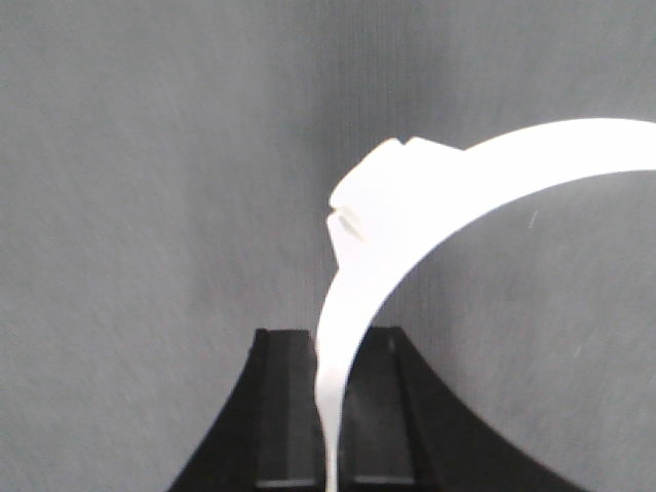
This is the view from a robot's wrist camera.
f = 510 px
(1) At what distance from the camera does point <428, 266> appear? Reply in plain English.
Solution: In camera coordinates, point <428, 266> has a depth of 23.7 cm.
(2) What is the distance between the camera and point <20, 383>? Reply in plain English.
Solution: The z-distance from the camera to point <20, 383> is 23.1 cm.
(3) If I drew a straight line from point <219, 330> to point <81, 52>, how long would it be? Reply in plain English.
Solution: In the real scene, point <219, 330> and point <81, 52> are separated by 14.1 cm, point to point.
(4) Is the camera more than 30 cm away from point <217, 288>? Yes or no?
Solution: No.
(5) depth of point <61, 204>
Reply in plain English.
Solution: Measured from the camera, point <61, 204> is 23.2 cm away.
(6) How far does point <522, 378> lie from the point of view of this shot? Reply in plain English.
Solution: In camera coordinates, point <522, 378> has a depth of 23.6 cm.
(7) What's the spatial distance between point <217, 288> and point <522, 378>? Reply in plain English.
Solution: The segment joining point <217, 288> and point <522, 378> has a length of 14.5 cm.
(8) distance from camera to point <219, 330>? Reply in plain English.
Solution: Point <219, 330> lies at roughly 23.3 cm from the camera.
